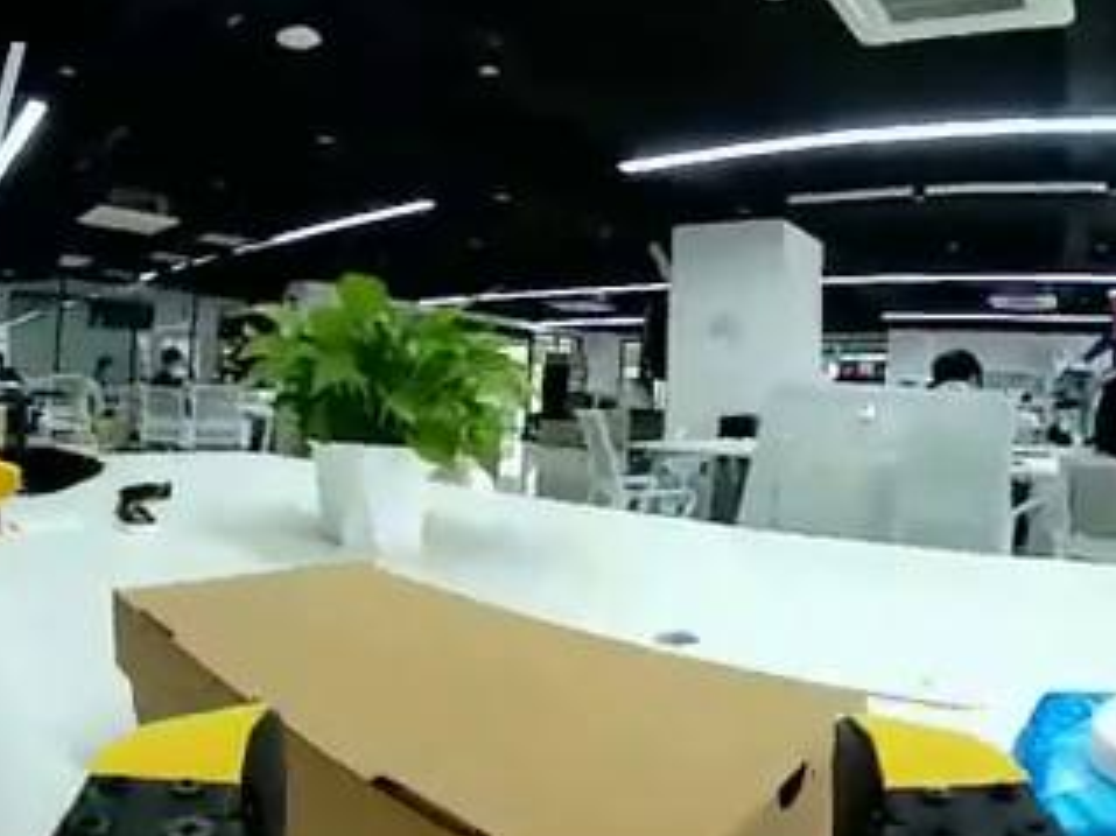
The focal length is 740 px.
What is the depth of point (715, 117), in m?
3.798
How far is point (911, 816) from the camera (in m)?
0.073
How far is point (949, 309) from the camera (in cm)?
548.3
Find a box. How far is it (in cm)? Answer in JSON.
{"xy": [558, 830], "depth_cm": 14.8}
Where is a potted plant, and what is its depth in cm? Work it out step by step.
Position in the image: (393, 386)
Edges: (310, 439), (505, 353)
Size in the image = sqrt((505 - 310)^2 + (439 - 353)^2) = 213 px
Real size ≈ 26.1 cm
Distance = focal length * real size / size in the image = 740 * 26.1 / 213 = 90.7 cm
